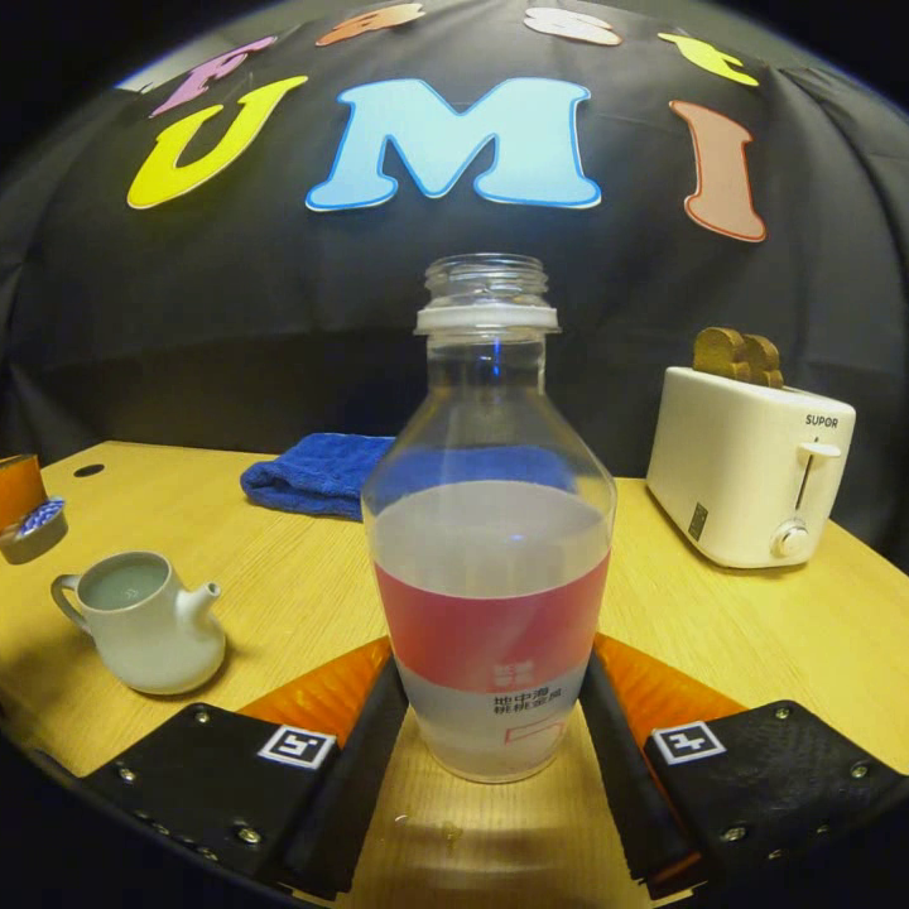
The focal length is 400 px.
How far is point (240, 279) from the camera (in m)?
0.380
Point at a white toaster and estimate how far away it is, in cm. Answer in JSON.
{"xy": [753, 439], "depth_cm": 23.4}
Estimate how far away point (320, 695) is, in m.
0.086
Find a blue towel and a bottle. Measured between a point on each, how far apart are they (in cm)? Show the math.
Blue towel: pixel (309, 484), depth ≈ 33.1 cm
Bottle: pixel (489, 490), depth ≈ 7.3 cm
Offset across the image ≈ 15.9 cm
Depth offset = 33.1 - 7.3 = 25.8 cm
Distance = sqrt(offset across the image^2 + depth offset^2) = sqrt(15.9^2 + 25.8^2) = 30.3 cm
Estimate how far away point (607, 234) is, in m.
0.378
